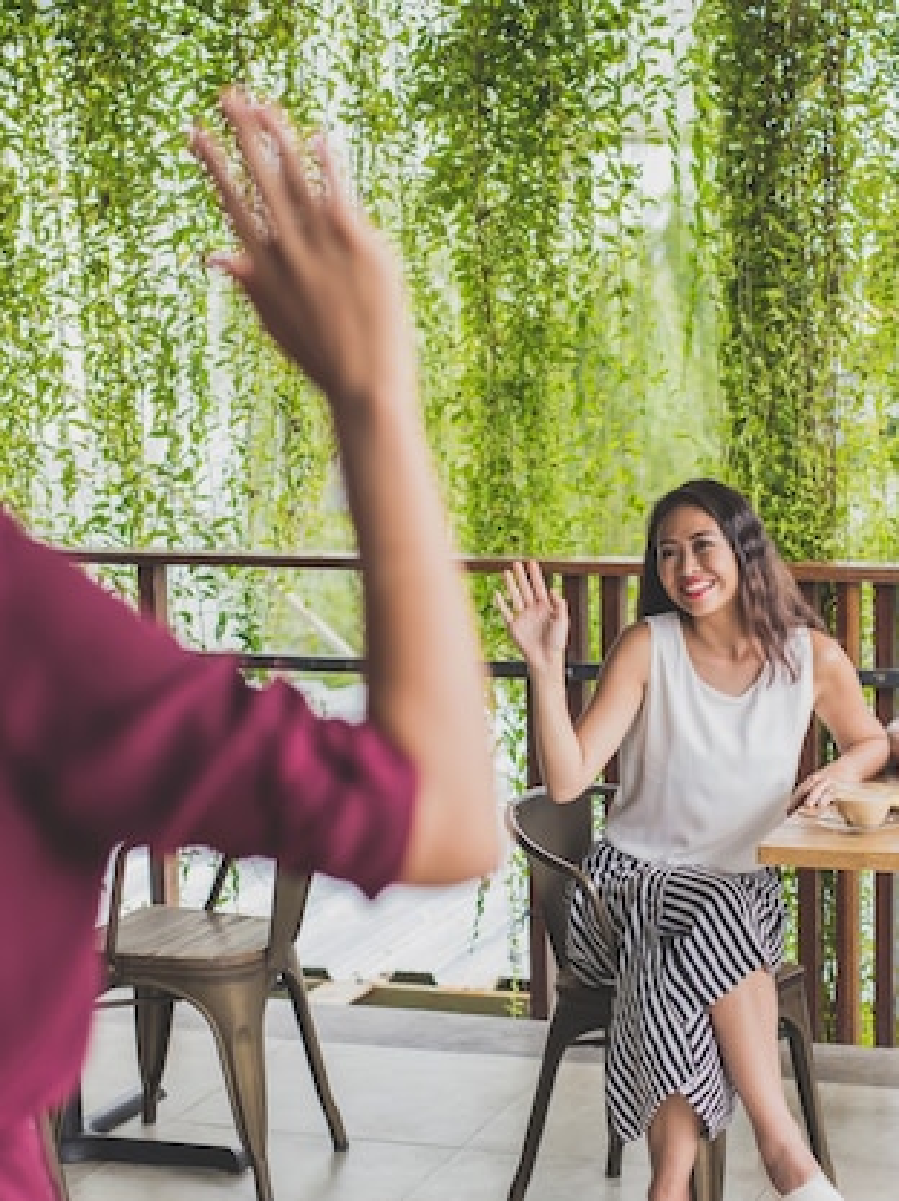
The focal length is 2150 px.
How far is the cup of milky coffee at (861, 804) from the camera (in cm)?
328.9
